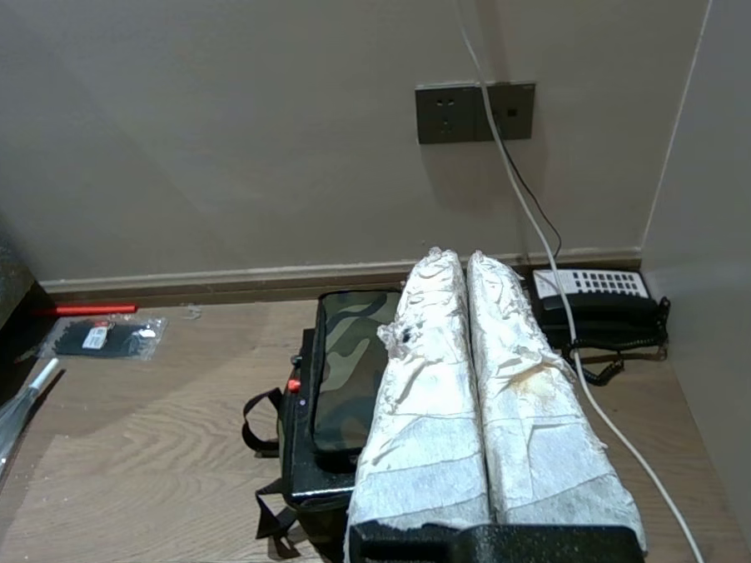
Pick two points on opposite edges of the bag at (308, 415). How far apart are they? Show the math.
Physical span ≈ 37.8 cm
Edges: (278, 551), (336, 292)
Apparent span = √((336 - 278)² + (551 - 292)²) = 265 px
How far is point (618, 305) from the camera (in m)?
0.913
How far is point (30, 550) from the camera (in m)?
0.759
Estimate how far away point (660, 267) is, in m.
0.930
